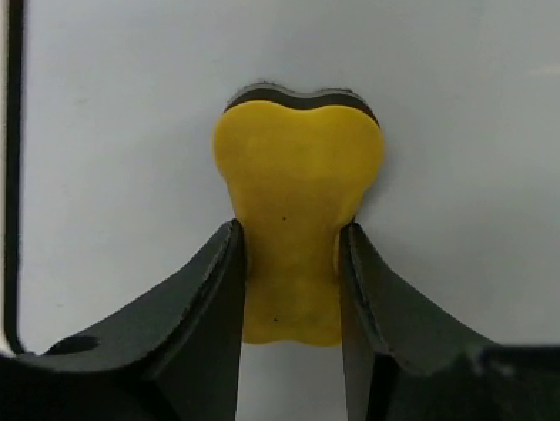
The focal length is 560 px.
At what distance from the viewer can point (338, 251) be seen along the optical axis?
0.447 ft

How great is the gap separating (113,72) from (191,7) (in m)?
0.030

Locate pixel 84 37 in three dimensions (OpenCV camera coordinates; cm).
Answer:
(-5.5, -4.8, 15.7)

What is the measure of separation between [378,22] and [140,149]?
7.8cm

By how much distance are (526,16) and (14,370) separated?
13.8cm

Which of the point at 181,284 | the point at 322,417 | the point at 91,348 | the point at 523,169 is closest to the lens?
the point at 91,348

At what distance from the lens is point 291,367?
0.197 meters

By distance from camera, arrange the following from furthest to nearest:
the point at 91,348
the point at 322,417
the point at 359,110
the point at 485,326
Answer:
the point at 322,417, the point at 485,326, the point at 359,110, the point at 91,348

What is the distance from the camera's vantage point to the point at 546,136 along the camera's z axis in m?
0.148

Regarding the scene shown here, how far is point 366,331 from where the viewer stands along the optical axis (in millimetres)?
82

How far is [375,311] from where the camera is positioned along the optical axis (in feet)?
0.291

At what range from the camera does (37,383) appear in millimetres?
44

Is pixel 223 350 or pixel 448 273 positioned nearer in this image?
pixel 223 350

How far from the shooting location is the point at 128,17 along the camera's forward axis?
152 mm

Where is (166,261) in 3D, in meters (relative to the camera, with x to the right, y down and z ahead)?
(-0.036, 0.016, 0.185)

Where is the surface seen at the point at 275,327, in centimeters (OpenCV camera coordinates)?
(-0.1, 3.2, 15.8)

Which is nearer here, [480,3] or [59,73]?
[480,3]

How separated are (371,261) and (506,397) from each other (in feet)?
0.257

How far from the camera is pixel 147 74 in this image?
15.8cm

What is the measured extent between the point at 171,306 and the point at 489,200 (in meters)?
0.103

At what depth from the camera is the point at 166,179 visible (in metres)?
0.172

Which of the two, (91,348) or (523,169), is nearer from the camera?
(91,348)

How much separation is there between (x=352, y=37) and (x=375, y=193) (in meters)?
0.045
